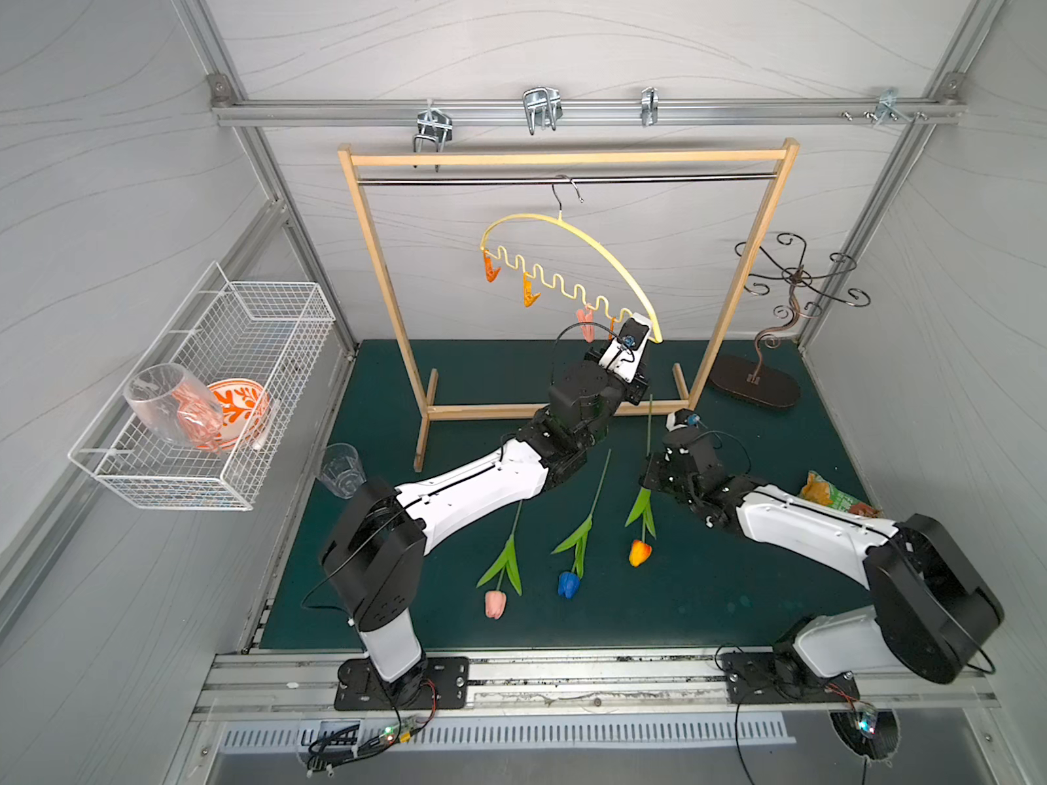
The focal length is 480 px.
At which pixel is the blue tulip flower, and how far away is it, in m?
(569, 581), 0.826 m
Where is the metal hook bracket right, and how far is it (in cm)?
(887, 106), 78.6 cm
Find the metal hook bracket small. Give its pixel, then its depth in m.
(648, 110), 0.805 m
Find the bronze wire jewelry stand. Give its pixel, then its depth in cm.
(809, 288), 89.9 cm
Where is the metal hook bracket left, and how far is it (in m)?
(434, 124), 0.805 m
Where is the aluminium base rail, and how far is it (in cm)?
(239, 681), 75.0 cm
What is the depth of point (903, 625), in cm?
44.8
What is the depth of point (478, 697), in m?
0.742
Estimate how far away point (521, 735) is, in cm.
71.2
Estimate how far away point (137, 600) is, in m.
0.629
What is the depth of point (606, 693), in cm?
74.5
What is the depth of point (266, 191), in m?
0.930
